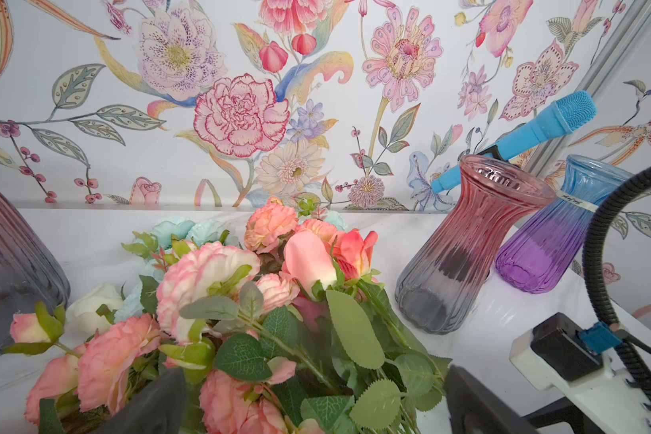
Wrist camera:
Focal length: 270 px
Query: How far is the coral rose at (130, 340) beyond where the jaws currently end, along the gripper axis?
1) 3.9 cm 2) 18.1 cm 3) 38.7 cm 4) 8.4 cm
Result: 4)
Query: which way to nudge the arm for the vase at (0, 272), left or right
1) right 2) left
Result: 2)
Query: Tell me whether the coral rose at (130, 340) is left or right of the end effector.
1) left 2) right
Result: 1)
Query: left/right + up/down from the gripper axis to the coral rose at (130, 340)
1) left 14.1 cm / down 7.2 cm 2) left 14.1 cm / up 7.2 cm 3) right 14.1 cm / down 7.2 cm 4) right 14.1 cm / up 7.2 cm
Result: 1)
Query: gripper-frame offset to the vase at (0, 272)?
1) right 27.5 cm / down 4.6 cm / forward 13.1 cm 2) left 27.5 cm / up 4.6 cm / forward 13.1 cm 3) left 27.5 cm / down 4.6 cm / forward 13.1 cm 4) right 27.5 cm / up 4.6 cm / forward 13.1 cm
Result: 3)
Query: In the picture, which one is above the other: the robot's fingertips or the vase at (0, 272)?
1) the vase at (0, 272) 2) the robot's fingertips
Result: 1)
